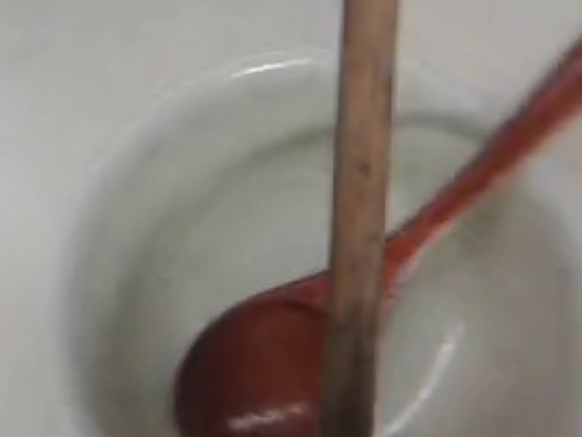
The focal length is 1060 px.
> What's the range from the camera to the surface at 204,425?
Approximately 26.5 cm
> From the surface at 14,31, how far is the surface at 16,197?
Approximately 4.5 cm
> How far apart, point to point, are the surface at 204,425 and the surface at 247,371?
Approximately 1.8 cm
